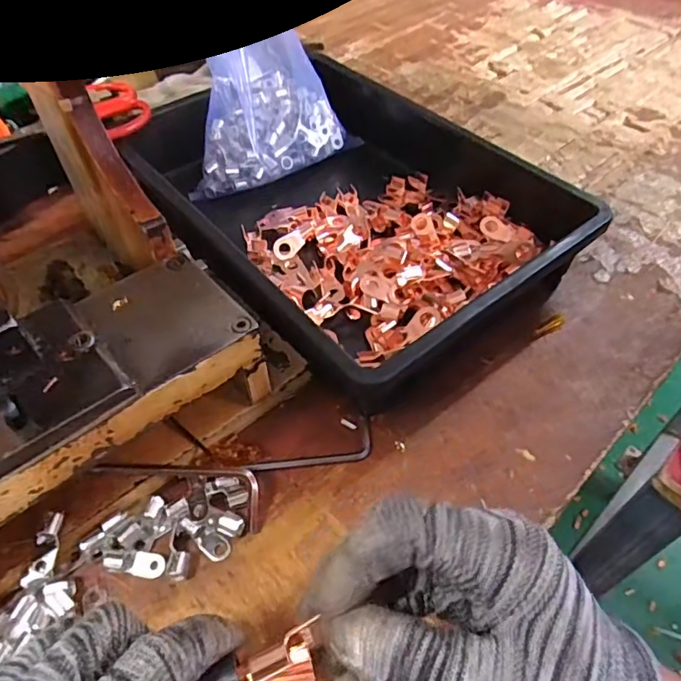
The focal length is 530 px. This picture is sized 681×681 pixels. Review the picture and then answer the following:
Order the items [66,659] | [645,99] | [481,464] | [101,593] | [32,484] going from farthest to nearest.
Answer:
[645,99], [481,464], [101,593], [32,484], [66,659]

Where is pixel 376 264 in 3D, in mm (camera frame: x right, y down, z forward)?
(28, -60, 424)

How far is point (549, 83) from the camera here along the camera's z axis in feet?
2.20

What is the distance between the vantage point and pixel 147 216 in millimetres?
335

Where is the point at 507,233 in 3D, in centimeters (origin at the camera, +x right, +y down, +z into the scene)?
(13.7, -8.9, 44.1)

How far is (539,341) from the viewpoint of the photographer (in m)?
0.40

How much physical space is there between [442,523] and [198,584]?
175mm

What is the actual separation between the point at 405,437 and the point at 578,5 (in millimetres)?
856

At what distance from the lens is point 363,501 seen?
0.32 metres

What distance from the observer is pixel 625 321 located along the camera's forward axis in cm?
40.9

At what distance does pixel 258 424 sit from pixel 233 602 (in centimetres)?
10.9

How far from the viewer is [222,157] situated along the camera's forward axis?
49.1 cm

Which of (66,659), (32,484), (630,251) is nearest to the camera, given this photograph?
(66,659)

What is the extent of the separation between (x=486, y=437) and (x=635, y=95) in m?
0.55

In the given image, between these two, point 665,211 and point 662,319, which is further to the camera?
point 665,211

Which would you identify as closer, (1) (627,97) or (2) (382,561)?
(2) (382,561)

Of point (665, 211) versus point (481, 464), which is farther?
point (665, 211)

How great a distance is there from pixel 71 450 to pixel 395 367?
0.568 feet

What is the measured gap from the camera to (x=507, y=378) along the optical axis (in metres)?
0.38

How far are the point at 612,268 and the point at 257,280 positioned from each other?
0.30 m

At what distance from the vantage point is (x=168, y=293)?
1.031ft

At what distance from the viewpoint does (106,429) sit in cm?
26.6

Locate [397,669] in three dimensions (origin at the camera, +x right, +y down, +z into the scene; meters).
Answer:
(0.018, 0.104, 0.169)
